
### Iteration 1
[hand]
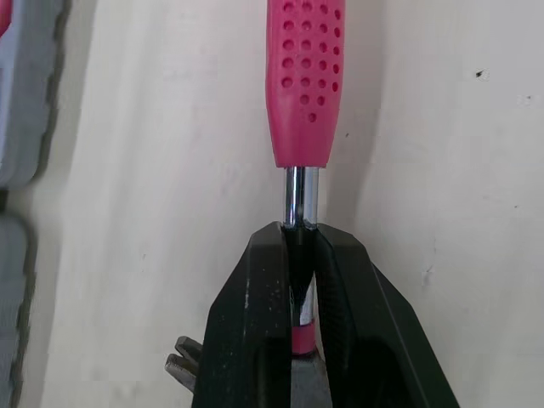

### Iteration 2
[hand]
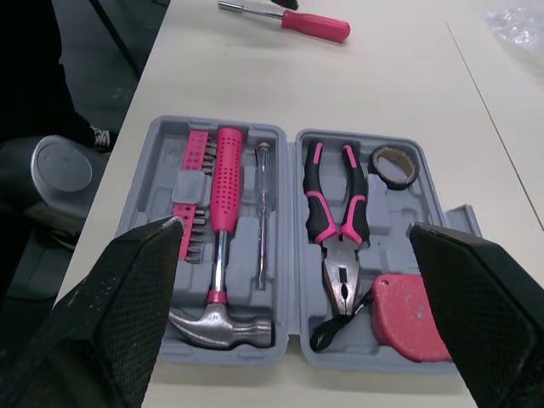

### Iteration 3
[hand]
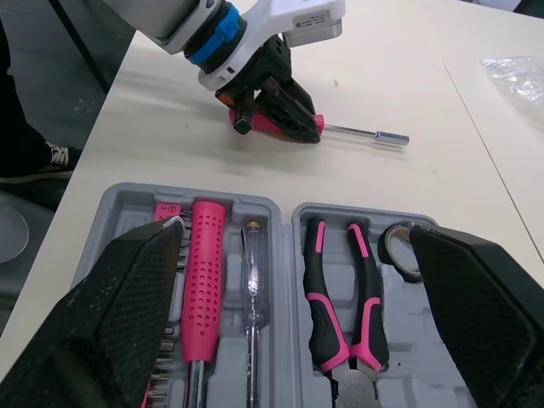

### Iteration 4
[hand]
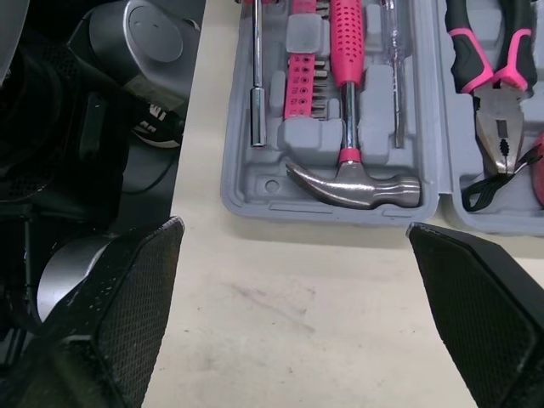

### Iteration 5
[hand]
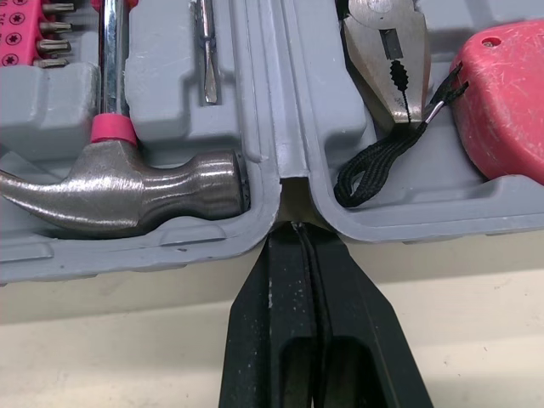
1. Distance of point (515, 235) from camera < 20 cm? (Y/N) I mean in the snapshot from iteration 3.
N
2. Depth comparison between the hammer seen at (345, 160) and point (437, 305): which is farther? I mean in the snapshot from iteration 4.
the hammer seen at (345, 160)
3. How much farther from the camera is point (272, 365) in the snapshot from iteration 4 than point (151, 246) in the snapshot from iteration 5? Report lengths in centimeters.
9.5 cm
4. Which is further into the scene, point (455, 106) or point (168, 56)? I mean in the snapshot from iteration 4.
point (168, 56)
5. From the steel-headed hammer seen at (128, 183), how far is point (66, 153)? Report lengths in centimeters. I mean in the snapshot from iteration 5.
about 2.9 cm
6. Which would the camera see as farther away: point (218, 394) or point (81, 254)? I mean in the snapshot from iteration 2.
point (81, 254)
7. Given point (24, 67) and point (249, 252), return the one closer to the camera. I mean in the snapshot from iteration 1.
point (249, 252)
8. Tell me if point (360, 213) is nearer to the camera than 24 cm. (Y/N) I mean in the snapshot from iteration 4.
Y
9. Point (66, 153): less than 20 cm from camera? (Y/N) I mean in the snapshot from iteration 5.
Y
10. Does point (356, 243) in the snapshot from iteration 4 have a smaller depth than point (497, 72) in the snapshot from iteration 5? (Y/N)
N
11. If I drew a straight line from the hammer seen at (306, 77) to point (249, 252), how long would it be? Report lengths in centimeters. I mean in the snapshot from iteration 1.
about 4.9 cm
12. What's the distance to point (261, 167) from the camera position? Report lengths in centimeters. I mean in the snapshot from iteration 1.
about 12.1 cm
